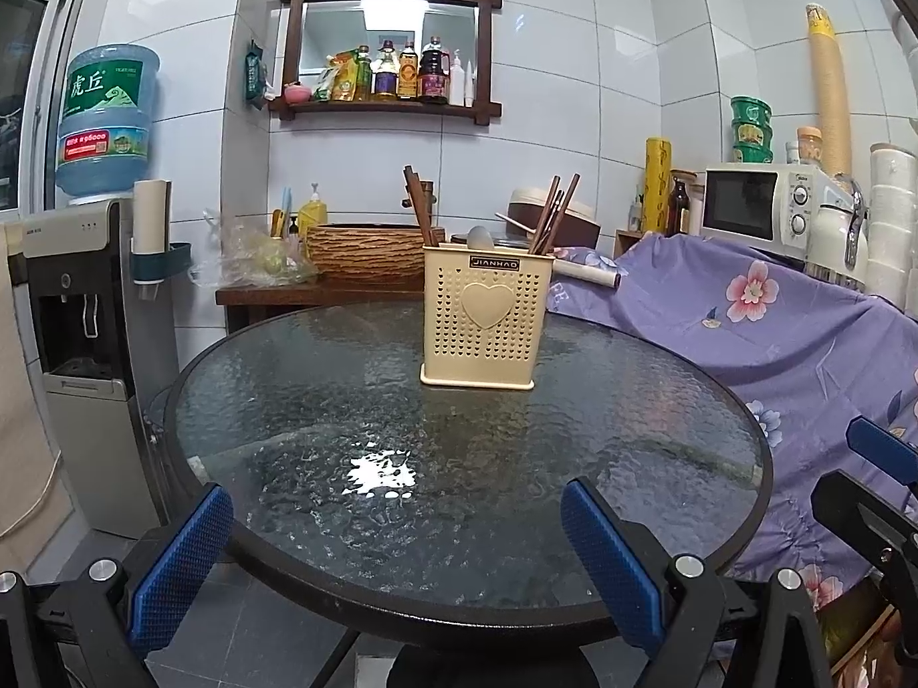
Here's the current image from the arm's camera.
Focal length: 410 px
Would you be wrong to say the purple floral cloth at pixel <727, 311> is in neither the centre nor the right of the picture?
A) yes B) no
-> A)
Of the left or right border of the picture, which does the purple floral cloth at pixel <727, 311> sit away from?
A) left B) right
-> A)
